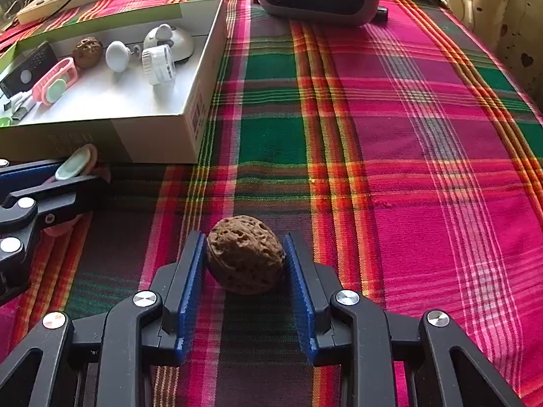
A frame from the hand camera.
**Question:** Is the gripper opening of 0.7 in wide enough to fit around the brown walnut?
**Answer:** no

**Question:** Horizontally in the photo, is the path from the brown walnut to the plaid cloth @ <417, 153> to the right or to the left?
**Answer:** right

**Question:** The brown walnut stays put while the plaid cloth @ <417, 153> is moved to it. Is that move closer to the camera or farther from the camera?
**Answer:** closer

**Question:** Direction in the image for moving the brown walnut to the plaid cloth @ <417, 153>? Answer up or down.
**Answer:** up

